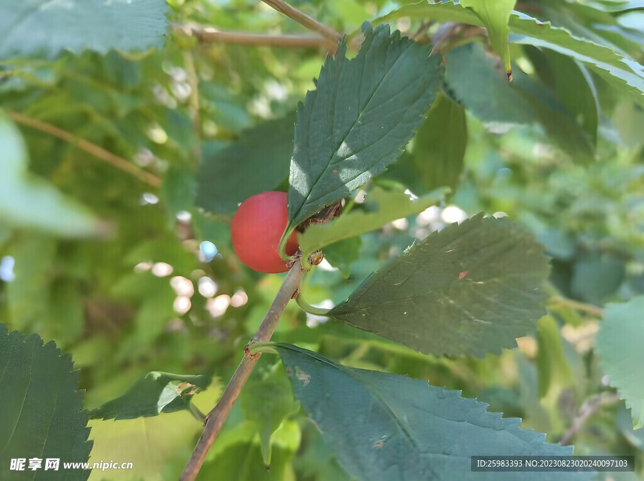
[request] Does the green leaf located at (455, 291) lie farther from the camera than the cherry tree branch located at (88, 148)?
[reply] Nope.
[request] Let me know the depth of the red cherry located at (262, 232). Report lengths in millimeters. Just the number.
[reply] 104
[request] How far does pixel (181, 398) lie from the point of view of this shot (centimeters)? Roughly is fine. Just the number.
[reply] 11
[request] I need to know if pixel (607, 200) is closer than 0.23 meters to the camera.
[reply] Nope.
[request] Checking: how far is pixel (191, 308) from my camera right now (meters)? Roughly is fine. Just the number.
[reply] 0.22
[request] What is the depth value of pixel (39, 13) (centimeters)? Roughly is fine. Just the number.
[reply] 9
